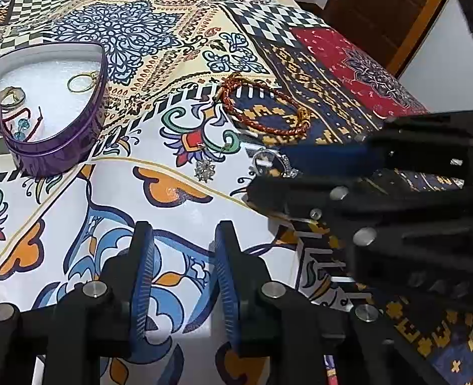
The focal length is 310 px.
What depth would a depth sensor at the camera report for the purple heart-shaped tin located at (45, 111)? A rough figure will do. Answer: 16 cm
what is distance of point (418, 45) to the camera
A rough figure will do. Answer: 100 cm
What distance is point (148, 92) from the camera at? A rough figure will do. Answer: 20 cm
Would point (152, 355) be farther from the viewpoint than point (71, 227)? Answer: no
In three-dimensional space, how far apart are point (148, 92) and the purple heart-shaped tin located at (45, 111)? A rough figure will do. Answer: 7 cm
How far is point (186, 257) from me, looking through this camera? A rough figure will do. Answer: 13 cm
